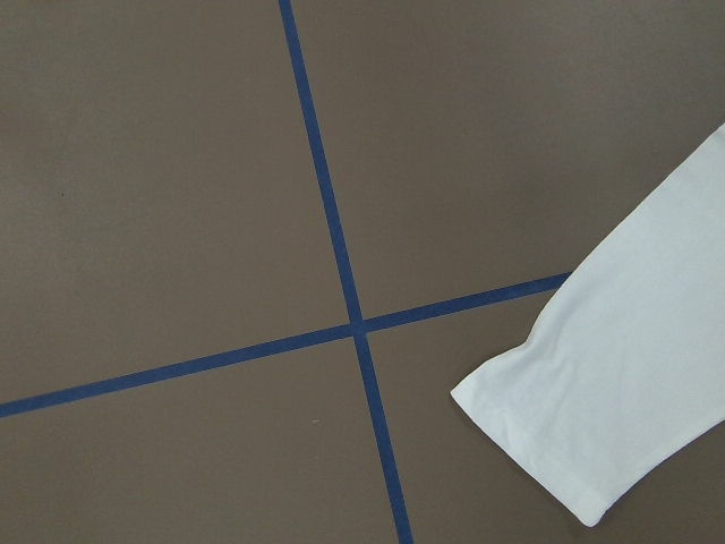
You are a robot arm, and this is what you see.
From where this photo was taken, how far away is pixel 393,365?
39.5 cm
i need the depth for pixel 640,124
41.6 cm
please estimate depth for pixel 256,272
41.1 cm
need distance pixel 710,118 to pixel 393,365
31.7 cm
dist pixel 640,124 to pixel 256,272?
32.5 cm
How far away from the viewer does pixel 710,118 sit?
41.4 cm
